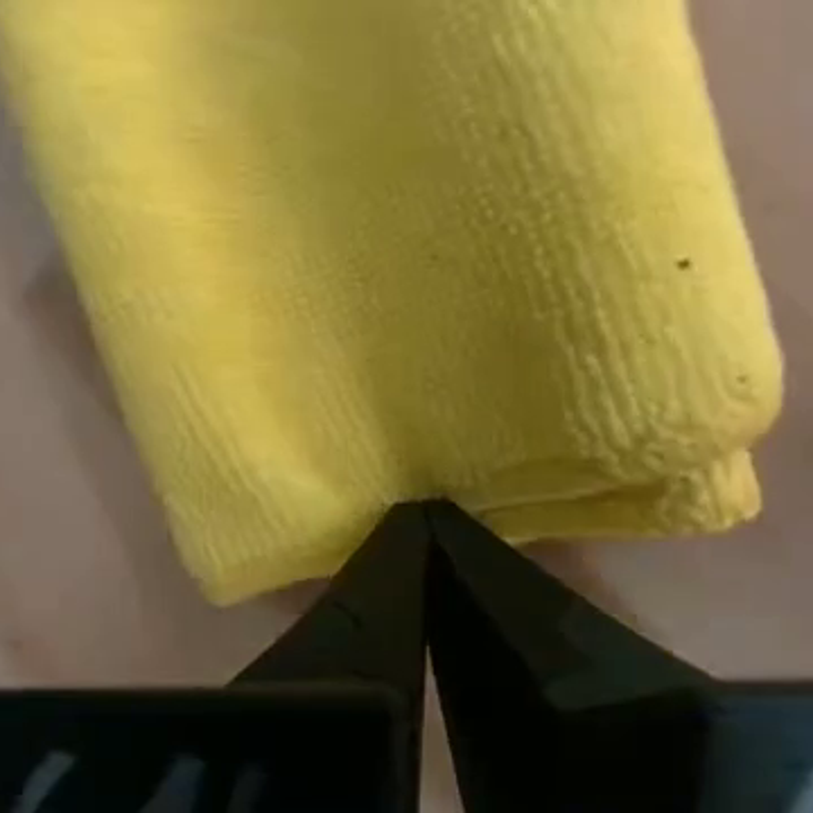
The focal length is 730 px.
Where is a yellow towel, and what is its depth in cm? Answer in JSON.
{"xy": [389, 193], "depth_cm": 9.9}
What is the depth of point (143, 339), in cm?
10.6
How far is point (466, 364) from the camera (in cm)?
10.0
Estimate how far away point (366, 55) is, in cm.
9.6
